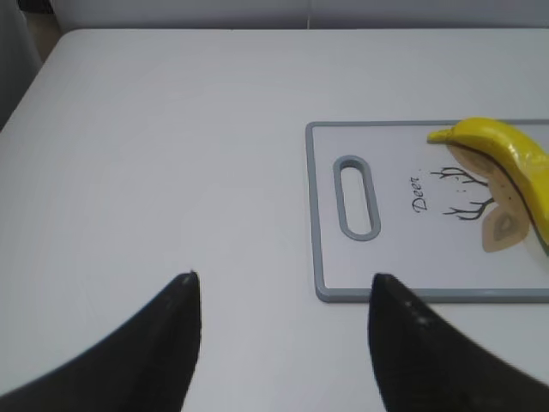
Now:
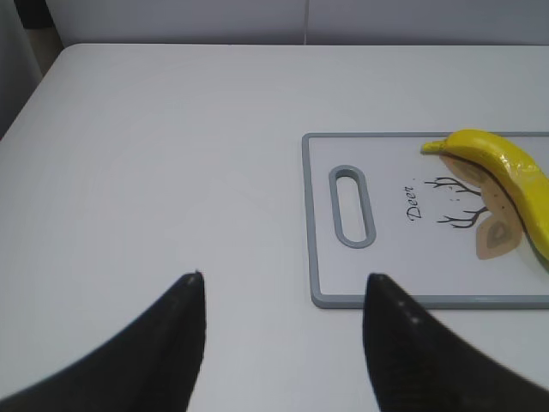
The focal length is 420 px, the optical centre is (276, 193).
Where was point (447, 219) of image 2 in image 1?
[453, 210]
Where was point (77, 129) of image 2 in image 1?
[78, 119]
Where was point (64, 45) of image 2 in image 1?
[63, 30]
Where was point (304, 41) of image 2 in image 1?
[308, 25]
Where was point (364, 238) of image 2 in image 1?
[369, 230]
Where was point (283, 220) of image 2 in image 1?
[287, 212]
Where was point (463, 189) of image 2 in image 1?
[470, 179]
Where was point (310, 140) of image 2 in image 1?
[314, 129]
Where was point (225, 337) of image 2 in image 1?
[229, 331]
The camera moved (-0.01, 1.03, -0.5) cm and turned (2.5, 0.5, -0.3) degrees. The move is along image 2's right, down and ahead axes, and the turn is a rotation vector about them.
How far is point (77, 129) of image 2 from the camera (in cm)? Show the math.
In image 1: (78, 119)
Lens distortion: small
Corrected for the turn = (78, 119) rotated by (-2.5, -0.5, 0.3) degrees = (75, 136)
Disparity in y = 136 - 129 = 7 px, too small to triangulate
Estimated depth: about 53.8 cm
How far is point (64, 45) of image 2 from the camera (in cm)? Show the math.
In image 1: (63, 30)
Lens distortion: small
Corrected for the turn = (63, 30) rotated by (-2.5, -0.5, 0.3) degrees = (63, 49)
Disparity in y = 49 - 45 = 4 px, too small to triangulate
Estimated depth: about 68.5 cm
